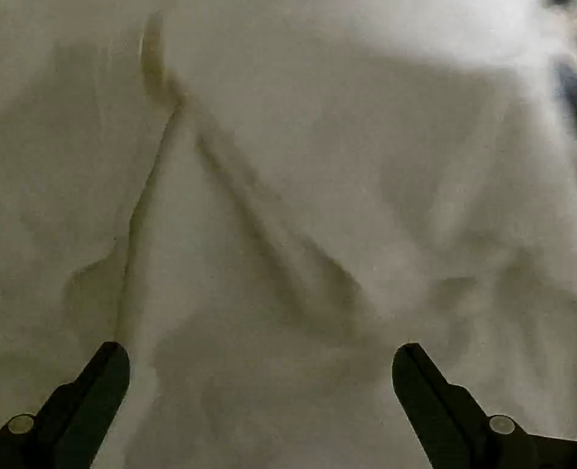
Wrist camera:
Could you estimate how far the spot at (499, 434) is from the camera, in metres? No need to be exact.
Roughly 0.07 m.

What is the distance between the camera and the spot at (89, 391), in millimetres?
Roughly 78 mm.

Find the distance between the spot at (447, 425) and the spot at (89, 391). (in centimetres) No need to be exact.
Roughly 9 cm.

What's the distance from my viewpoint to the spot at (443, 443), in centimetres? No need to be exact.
Roughly 8 cm.

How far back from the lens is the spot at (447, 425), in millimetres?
Roughly 75 mm.

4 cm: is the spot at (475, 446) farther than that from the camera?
Yes.

